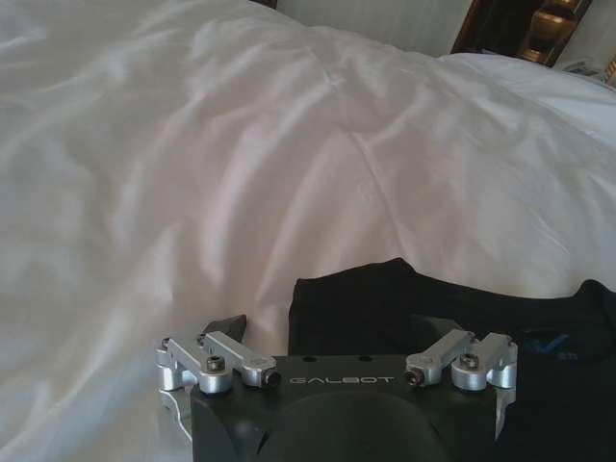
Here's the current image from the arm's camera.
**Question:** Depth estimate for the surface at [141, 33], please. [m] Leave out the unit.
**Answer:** 0.573

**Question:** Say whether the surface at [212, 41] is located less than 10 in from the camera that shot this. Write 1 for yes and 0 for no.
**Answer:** 0

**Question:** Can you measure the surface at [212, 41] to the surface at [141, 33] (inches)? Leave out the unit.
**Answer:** 4.4

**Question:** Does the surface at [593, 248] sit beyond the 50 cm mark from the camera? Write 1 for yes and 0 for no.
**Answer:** 0

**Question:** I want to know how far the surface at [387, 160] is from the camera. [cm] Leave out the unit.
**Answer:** 40.1

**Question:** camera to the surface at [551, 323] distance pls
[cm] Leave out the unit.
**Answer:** 25.3

